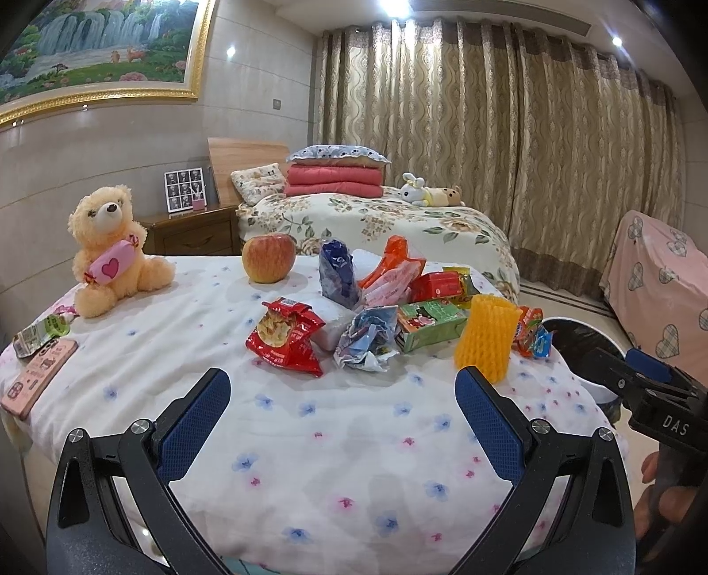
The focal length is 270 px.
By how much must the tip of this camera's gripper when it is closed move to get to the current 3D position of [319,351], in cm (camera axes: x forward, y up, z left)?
(15.0, -2.8, 2.2)

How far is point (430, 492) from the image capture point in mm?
136

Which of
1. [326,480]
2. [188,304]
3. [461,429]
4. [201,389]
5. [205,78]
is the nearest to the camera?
[201,389]

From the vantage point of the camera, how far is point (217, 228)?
1304mm

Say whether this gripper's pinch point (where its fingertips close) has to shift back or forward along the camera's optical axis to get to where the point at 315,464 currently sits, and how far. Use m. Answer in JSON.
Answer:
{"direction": "forward", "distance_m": 0.029}

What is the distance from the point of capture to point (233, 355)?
26.4cm

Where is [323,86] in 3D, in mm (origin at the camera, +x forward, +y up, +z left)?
(2020, 1901, 162)

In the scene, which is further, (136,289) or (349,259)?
(136,289)

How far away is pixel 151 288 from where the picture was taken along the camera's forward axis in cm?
39.2

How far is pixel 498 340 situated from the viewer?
0.709 ft

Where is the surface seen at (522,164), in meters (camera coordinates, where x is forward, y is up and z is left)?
(1.528, 0.933, -1.337)

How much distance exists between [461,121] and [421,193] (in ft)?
3.07

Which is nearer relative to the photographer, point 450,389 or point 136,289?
point 450,389

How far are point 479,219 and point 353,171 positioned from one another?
0.74 meters

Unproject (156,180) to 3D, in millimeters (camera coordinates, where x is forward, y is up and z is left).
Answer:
(1222, 637, 1064)

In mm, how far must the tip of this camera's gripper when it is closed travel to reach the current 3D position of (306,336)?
112

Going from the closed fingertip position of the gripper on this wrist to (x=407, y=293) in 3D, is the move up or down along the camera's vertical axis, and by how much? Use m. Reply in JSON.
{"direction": "up", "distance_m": 0.032}

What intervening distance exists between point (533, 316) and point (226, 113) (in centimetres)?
202.1

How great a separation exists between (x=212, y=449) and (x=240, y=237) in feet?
4.72

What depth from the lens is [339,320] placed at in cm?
27.9

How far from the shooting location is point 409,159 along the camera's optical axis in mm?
1990

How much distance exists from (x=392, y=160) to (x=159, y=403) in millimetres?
2253

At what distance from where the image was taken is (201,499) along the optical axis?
121mm

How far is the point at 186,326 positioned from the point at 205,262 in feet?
0.85

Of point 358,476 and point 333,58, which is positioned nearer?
point 358,476

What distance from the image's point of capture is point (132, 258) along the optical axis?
0.34m

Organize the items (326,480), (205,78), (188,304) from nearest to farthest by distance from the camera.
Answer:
1. (326,480)
2. (188,304)
3. (205,78)
